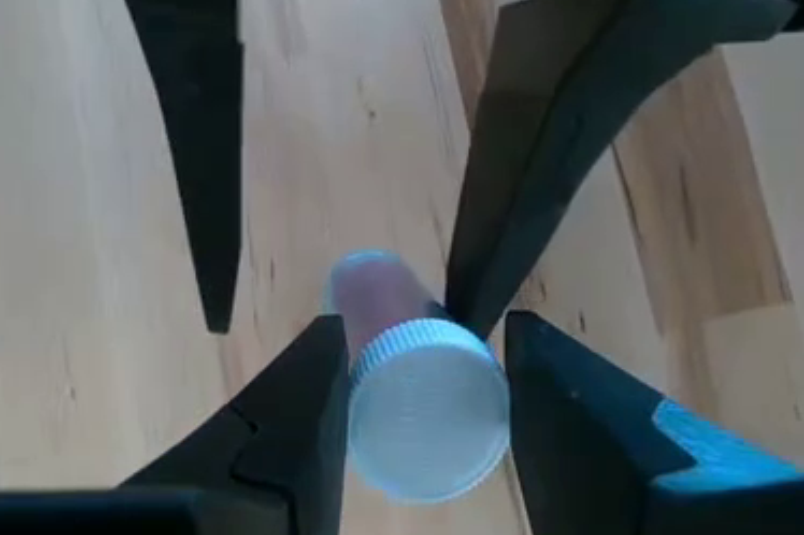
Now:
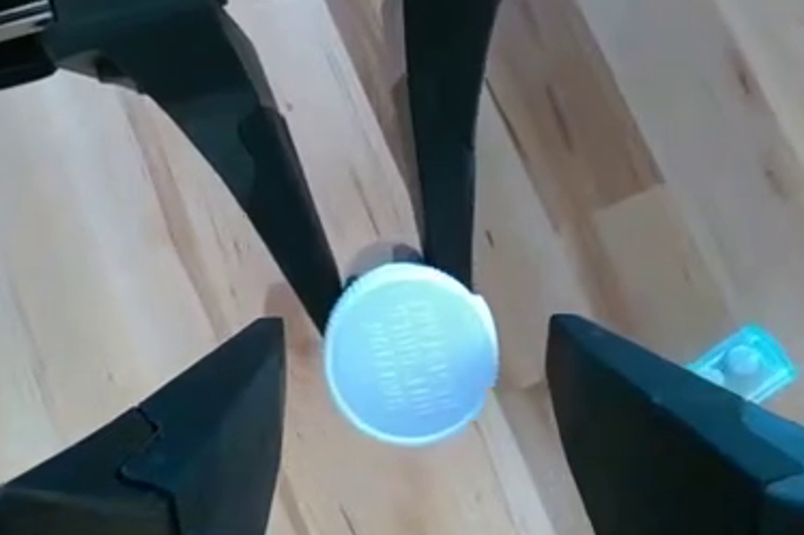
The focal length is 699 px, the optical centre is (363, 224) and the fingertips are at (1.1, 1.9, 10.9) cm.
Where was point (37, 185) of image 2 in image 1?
[29, 133]
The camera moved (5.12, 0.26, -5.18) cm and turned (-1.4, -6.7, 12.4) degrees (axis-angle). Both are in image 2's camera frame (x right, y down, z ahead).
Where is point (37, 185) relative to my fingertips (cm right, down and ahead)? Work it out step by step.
Match in image 1: (29, 133)
Lens distortion: small
With the camera's turn undone = (29, 133) rotated by (1.4, 6.7, -12.4) degrees = (111, 183)
Disparity in x = 111 - 37 = 74 px
Pixels from centre = 111 - 363 = -252 px
Depth = (focal length * move right - pixels from centre * move ahead) / disparity = (699 * 5.12 - (-252) * (-5.18)) / 74 = (3578.88 - 1305.36) / 74 = 2273.52 / 74 = 30.7 cm
Right of the camera = (x - centre x) * depth / focal length = (37 - 363) * 30.7 / 699 = -14.3 cm
Down from the camera = (y - centre y) * depth / focal length = (185 - 224) * 30.7 / 699 = -1.7 cm
Offset = (right, down, depth) - fingertips = (-14.3, -1.7, 30.7) - (1.1, 1.9, 10.9) = (-15.4, -3.6, 19.8) cm
Between the fingers? no
